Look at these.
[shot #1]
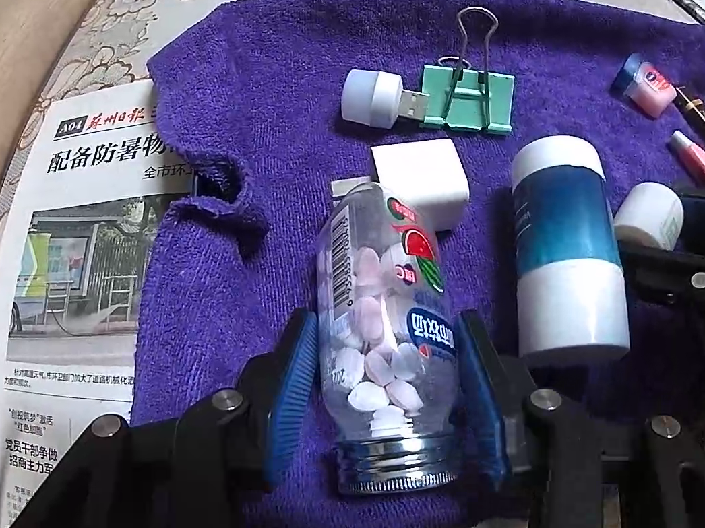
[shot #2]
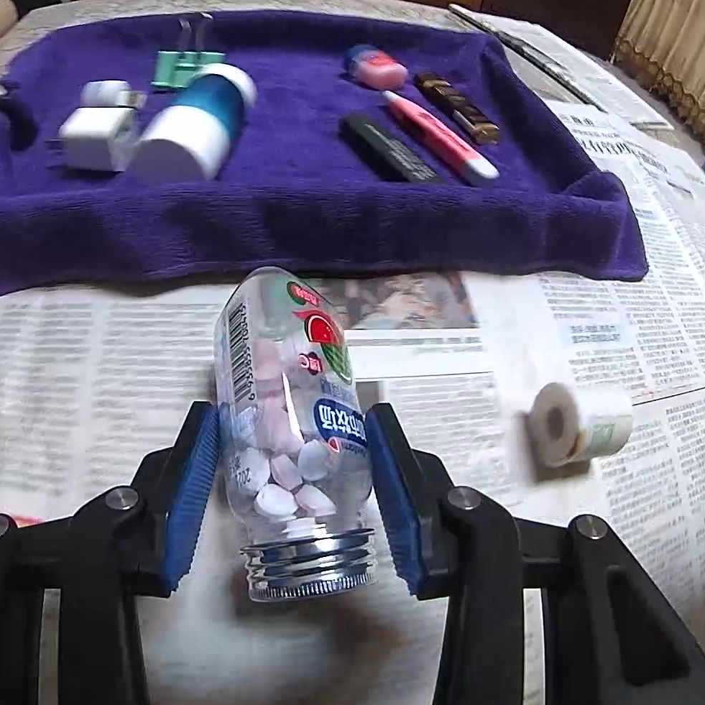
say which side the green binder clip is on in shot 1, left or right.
right
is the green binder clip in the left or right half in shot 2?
left
